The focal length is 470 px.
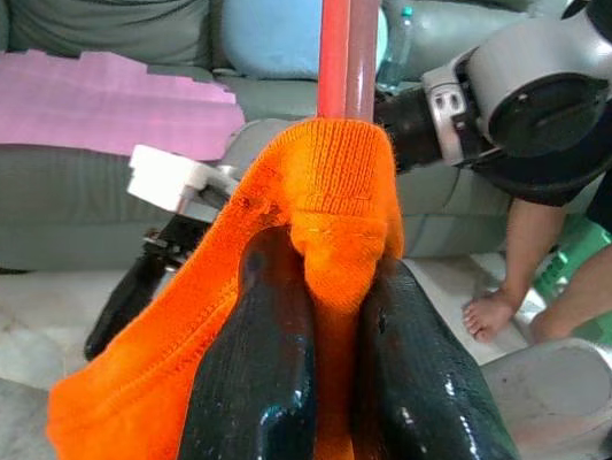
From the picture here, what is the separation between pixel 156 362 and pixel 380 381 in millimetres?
73

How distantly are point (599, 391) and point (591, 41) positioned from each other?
0.217m

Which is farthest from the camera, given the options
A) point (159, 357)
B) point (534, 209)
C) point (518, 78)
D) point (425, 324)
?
point (534, 209)

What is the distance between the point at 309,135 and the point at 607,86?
0.911 feet

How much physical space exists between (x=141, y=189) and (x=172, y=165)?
0.021 m

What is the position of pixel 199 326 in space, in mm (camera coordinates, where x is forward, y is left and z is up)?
(110, 26, -23)

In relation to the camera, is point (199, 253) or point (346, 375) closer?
point (346, 375)

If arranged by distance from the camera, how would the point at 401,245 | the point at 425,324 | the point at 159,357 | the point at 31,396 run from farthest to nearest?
the point at 31,396 > the point at 159,357 > the point at 401,245 > the point at 425,324

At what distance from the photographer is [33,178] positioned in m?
0.855

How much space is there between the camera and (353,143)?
0.242 feet

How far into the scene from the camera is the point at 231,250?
106mm

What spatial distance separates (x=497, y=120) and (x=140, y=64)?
0.987m

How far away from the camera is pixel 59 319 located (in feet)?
3.331

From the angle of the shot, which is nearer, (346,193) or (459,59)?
(346,193)

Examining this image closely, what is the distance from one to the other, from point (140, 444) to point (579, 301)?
1275 millimetres

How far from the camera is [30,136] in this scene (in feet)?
2.666

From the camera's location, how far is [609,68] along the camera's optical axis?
0.889 ft

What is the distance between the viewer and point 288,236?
0.274 ft

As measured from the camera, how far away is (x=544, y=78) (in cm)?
27.5

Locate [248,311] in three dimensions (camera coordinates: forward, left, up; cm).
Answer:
(6.7, 0.8, -1.2)

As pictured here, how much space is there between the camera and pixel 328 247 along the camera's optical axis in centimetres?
7.0

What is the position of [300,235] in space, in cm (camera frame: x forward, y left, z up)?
(7.4, 0.1, -0.1)

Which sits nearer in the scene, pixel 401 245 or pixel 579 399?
pixel 401 245
